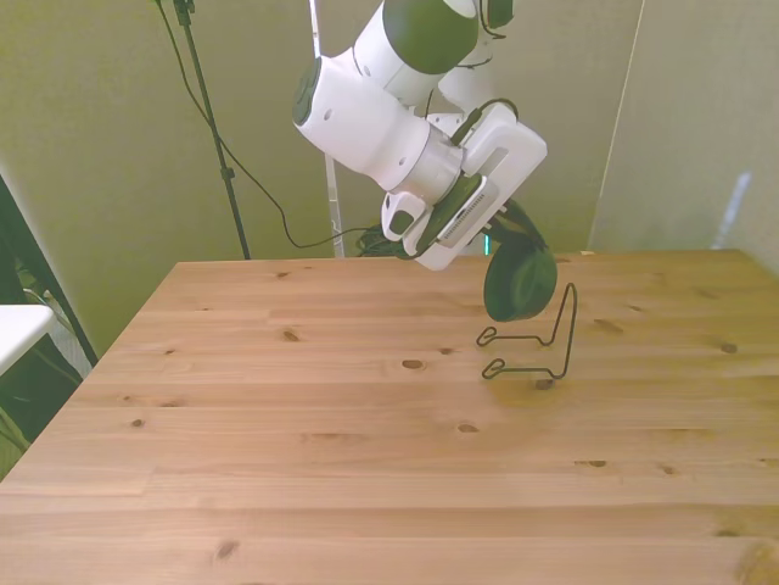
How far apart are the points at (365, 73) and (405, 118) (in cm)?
7.0
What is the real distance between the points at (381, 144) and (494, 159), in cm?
13.0
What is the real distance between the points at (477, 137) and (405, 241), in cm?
14.2
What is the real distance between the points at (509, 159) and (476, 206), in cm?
6.4
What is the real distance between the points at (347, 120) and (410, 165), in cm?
7.8
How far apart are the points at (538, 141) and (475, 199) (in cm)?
8.9
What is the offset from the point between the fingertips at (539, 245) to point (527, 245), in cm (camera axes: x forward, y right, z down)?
-1.5, -2.0, 0.1
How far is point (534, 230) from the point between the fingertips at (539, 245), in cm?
3.3
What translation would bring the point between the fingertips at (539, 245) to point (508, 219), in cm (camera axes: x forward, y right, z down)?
-4.0, -5.1, -2.7
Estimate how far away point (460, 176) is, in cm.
52.5
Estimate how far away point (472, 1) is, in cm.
46.0
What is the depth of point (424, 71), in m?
0.480
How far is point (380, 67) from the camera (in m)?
0.490
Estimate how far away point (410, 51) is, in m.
0.461
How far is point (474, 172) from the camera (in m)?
0.530
